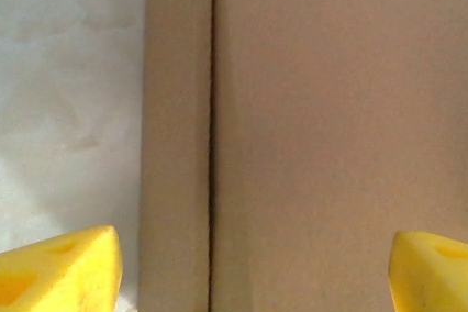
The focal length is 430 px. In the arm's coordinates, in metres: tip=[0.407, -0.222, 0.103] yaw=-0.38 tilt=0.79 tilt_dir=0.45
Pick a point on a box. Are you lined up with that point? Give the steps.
Box: at (323, 119)
Going straight down, the gripper lands at: (158, 211)
Offset right in the picture ≈ 0.042 m
Offset up in the picture ≈ 0.030 m
Picture right, in the arm's axes = (cos(yaw), sin(yaw)) = (cos(-0.38), sin(-0.38)) = (0.929, -0.371)
Picture up, in the arm's axes = (-sin(yaw), cos(yaw)) = (0.371, 0.929)
Move = offset right * picture right + offset up * picture up = 0.042 * (0.929, -0.371) + 0.030 * (0.371, 0.929) = (0.050, 0.012) m
Target = tip + move = (0.407, -0.222) + (0.050, 0.012) = (0.457, -0.210) m
Length of the move = sqrt(0.050^2 + 0.012^2) = 0.051 m
Lined up (within 0.02 m)? 0.051 >= 0.02, so no
